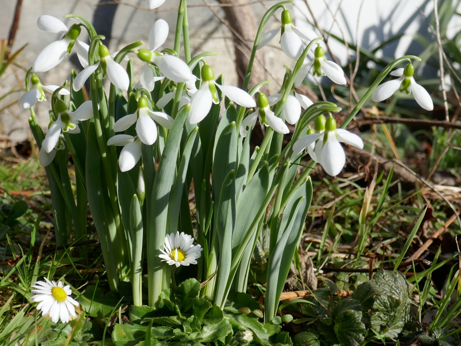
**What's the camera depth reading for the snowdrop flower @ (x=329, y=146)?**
about 29.9 cm

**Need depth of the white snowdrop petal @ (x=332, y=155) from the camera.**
about 29.6 cm

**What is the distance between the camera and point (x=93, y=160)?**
about 38.5 cm

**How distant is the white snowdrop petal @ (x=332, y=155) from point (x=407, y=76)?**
about 9.7 cm

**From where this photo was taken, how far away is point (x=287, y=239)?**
about 39.3 cm

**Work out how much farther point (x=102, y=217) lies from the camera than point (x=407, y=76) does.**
about 6.6 cm

